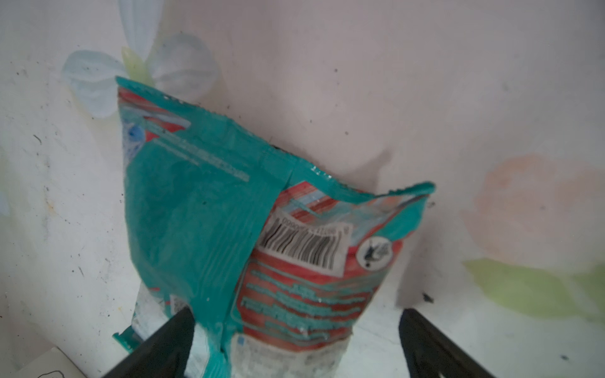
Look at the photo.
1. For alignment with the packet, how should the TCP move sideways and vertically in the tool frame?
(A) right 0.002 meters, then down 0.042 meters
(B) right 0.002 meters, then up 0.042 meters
(B) right 0.002 meters, then up 0.042 meters
